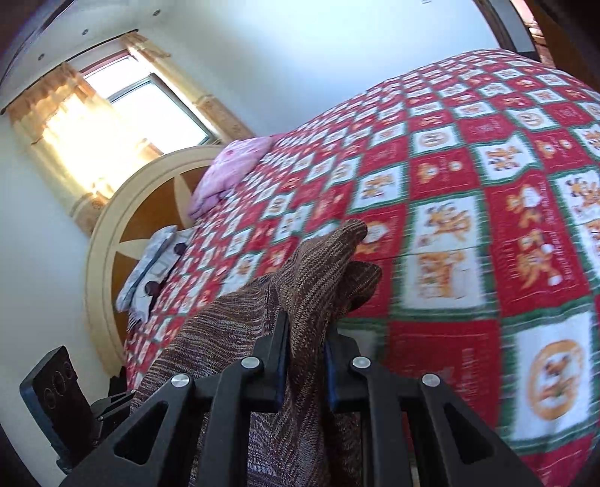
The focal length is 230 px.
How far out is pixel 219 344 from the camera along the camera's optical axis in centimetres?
12.8

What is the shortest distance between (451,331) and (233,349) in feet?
0.49

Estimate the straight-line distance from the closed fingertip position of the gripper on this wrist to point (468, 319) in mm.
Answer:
122

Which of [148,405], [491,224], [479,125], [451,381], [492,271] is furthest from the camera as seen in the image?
[479,125]

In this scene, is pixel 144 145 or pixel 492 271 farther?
pixel 144 145

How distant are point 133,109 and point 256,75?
1.18 meters

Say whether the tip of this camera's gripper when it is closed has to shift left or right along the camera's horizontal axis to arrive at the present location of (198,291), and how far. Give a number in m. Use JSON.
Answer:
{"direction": "left", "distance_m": 0.255}

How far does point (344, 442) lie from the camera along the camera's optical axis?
0.08 meters

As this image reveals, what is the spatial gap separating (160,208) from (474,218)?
1503 mm

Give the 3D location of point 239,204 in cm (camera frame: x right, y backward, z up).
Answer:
(-23.3, -81.9, 19.6)

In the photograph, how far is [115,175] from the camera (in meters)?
1.03

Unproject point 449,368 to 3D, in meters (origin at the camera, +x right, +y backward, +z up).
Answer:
(0.101, -0.122, -0.076)

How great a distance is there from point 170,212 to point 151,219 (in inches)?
5.48

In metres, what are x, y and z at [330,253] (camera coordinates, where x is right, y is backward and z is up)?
(0.013, -0.110, 0.002)

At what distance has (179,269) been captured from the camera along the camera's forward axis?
84.2 centimetres

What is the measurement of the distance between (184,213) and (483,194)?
5.003 ft

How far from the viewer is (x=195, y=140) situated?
5.142 feet

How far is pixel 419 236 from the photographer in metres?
0.21

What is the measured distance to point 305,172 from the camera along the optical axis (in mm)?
592

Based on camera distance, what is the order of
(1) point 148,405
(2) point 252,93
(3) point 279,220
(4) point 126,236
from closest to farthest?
(1) point 148,405 < (3) point 279,220 < (4) point 126,236 < (2) point 252,93

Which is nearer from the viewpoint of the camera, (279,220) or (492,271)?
(492,271)

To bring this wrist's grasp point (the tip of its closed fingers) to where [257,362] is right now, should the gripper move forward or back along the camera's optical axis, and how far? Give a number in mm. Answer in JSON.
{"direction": "back", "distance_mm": 57}

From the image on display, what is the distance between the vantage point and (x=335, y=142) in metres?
0.58

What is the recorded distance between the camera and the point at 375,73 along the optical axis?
4.631 ft

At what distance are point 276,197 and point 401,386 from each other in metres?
0.56

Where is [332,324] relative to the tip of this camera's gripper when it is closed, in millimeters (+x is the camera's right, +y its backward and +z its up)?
(12, 31, 7)

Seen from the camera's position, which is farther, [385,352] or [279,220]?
[279,220]
